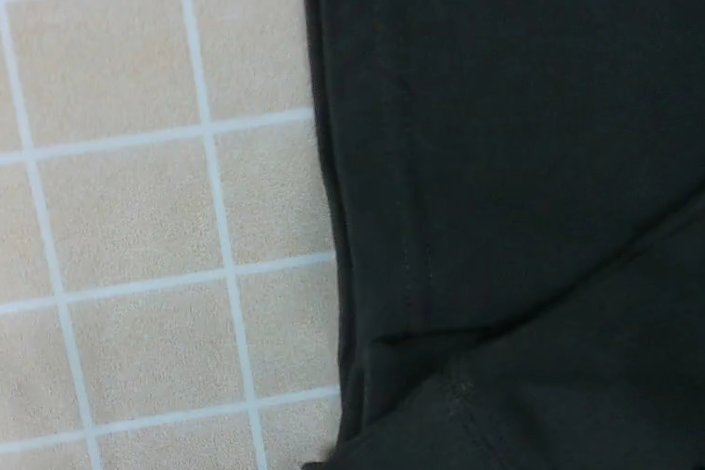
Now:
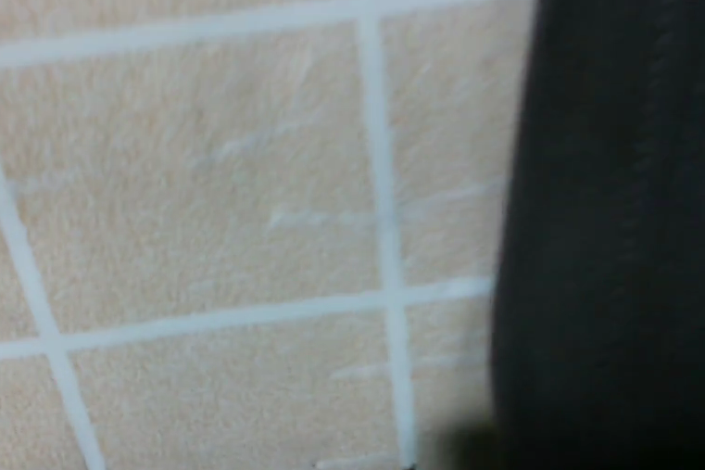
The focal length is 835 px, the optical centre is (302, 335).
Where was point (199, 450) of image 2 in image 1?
out of view
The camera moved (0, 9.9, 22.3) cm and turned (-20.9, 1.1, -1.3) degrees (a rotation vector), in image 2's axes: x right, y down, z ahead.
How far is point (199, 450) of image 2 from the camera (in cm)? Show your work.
In image 1: out of view, so can't triangulate
Estimated depth ≈ 12.9 cm
